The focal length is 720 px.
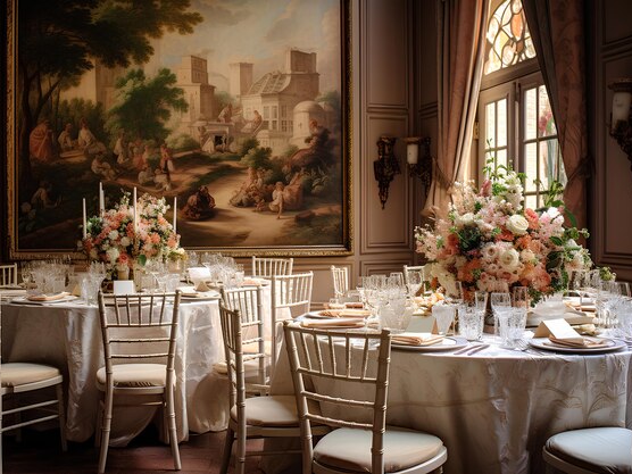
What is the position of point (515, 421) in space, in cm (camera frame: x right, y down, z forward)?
(81, 75, 296)

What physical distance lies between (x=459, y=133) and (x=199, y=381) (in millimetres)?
3840

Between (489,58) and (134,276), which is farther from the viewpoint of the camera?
(489,58)

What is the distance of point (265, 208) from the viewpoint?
25.7 feet

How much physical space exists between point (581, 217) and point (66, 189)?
16.6 ft

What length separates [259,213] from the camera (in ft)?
25.7

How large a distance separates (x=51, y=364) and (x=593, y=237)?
4.02 metres

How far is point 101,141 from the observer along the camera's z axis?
7576 mm

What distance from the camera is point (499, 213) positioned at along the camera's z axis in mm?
3580

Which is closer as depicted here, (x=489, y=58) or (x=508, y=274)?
(x=508, y=274)

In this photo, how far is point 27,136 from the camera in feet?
24.7

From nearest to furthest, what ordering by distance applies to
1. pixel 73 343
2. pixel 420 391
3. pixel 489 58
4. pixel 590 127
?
pixel 420 391 → pixel 73 343 → pixel 590 127 → pixel 489 58

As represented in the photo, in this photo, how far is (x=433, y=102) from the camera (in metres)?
7.93

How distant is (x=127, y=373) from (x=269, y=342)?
1.24 metres

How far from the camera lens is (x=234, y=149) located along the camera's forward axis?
778cm

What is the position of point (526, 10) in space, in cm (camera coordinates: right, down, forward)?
(172, -185, 594)

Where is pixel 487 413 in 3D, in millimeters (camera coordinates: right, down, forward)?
(696, 717, 2956)

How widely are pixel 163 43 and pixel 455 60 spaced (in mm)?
3060

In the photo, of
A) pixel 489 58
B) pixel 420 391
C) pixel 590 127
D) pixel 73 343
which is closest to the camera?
pixel 420 391

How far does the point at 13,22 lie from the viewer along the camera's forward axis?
748 cm

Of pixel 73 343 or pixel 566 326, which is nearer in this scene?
pixel 566 326

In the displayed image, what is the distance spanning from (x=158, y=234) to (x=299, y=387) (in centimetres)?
259

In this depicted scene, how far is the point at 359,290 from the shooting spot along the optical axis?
4.12 m
